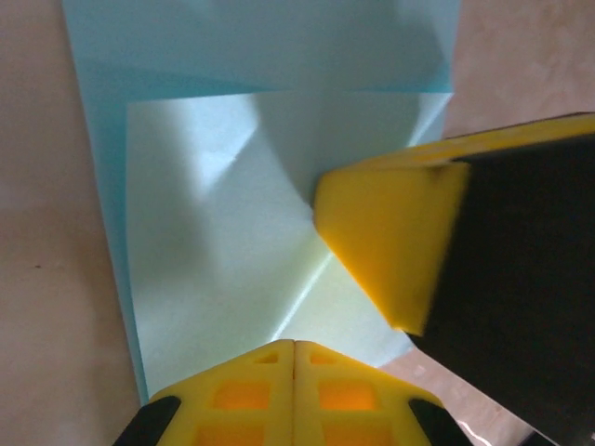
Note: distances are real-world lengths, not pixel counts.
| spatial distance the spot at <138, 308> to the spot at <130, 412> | 26 millimetres |
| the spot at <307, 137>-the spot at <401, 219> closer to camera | the spot at <401, 219> |
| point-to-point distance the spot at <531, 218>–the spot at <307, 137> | 50 millimetres |
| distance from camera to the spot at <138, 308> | 76 millimetres |
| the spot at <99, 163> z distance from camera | 64 millimetres |
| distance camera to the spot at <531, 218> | 54 millimetres |
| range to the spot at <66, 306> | 68 millimetres |
